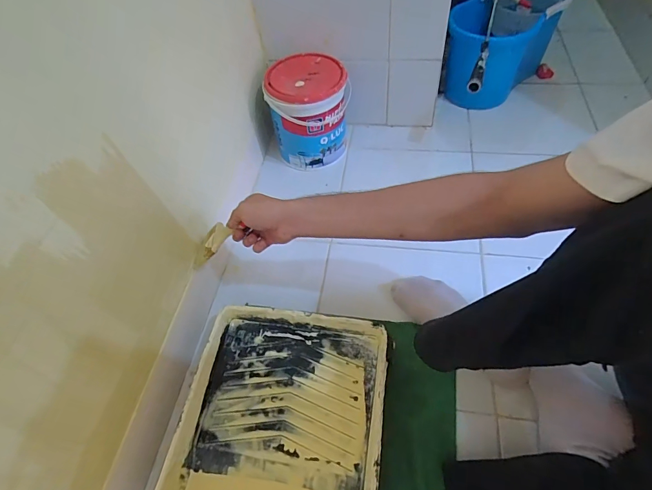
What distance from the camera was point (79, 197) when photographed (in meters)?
0.404

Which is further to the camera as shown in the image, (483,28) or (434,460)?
(483,28)

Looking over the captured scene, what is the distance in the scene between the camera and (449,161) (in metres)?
0.927

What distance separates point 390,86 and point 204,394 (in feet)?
2.500

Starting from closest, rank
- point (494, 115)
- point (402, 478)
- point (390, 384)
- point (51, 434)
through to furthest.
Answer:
point (51, 434), point (402, 478), point (390, 384), point (494, 115)

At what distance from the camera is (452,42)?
88.8 centimetres

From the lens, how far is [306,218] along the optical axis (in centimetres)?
49.4

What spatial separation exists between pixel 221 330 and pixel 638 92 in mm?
1153

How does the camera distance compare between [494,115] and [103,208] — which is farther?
[494,115]

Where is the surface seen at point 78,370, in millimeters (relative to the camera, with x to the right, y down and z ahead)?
(-277, 140, 422)

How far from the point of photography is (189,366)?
644 mm

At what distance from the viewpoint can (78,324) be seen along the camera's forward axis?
1.372 feet

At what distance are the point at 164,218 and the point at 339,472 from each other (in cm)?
43.7

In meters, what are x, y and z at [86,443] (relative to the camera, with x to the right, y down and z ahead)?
(-0.278, 0.229, 0.437)

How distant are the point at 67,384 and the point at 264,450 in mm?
277

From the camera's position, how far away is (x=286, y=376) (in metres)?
0.595

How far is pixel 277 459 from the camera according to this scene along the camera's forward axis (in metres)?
0.540

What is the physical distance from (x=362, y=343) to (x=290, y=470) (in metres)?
0.208

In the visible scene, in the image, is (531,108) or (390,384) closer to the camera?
(390,384)

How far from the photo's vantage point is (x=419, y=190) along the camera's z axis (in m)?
0.456

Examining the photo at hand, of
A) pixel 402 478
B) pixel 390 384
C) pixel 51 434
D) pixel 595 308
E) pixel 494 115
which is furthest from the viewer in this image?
pixel 494 115

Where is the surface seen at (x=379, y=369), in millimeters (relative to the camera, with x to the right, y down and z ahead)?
(80, 184, 558)

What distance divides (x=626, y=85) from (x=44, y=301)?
4.299 feet
